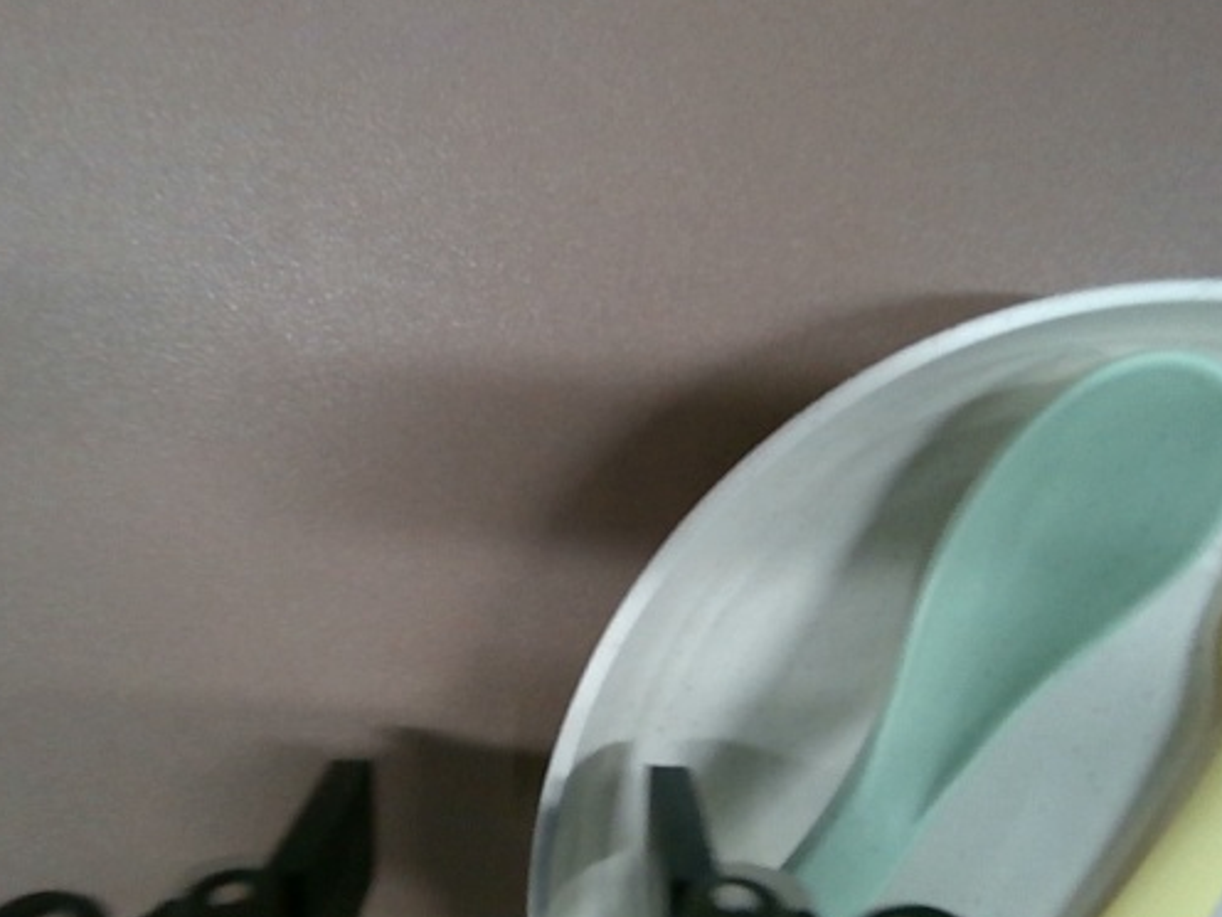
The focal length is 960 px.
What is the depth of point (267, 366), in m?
0.15
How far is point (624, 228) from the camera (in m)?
0.15
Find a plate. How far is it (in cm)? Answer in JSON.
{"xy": [742, 664], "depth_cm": 15.5}
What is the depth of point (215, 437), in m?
0.15
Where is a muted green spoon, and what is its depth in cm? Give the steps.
Position in the image: (1109, 491)
Opposite edges: (845, 779), (1219, 370)
Size in pixels = sqrt((1219 - 845)^2 + (779 - 370)^2) = 554 px
True size: about 8.9 cm
Depth = focal length * true size / size in pixels = 960 * 8.9 / 554 = 15.4 cm
